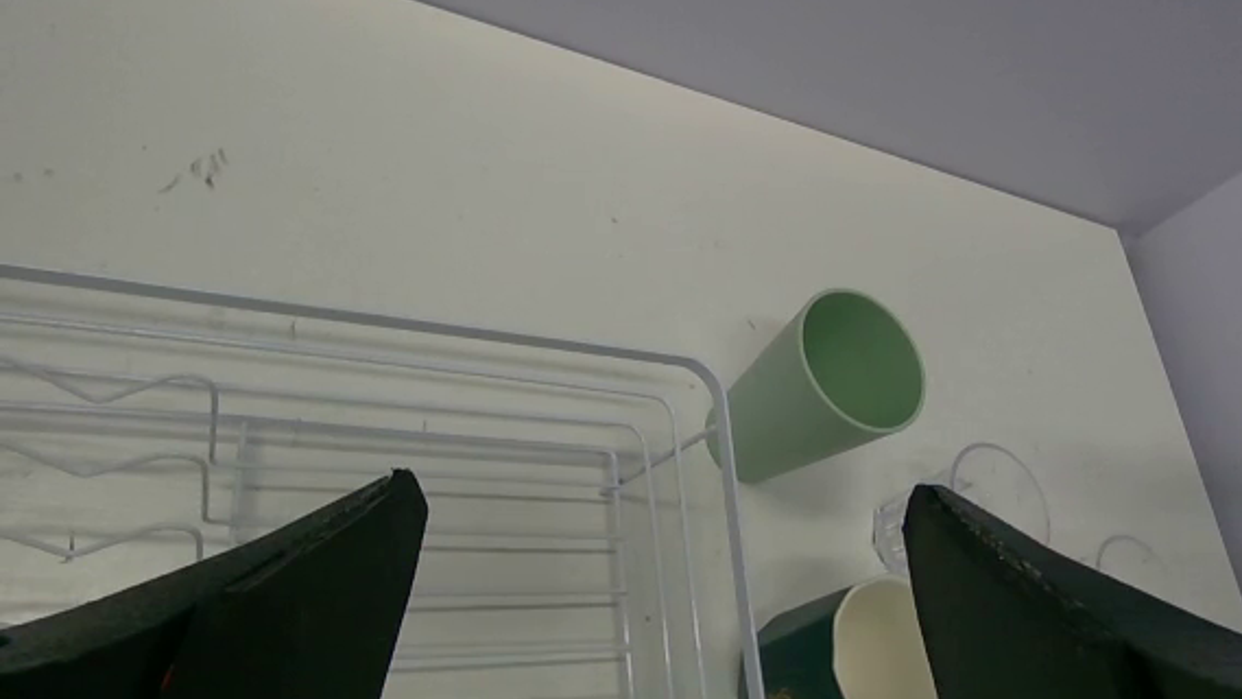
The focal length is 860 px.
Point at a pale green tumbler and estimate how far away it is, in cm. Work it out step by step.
Position in the image: (865, 400)
Opposite edges: (793, 319), (841, 451)
Apparent size = √((841 - 793)² + (451 - 319)²) = 140 px
Real size ≈ 7.9 cm
Distance = focal length × real size / apparent size = 860 × 7.9 / 140 = 48.5 cm
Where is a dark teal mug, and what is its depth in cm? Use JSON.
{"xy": [845, 673], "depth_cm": 40.7}
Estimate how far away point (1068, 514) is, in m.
0.699
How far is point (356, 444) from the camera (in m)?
0.445
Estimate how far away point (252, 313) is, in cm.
44.6
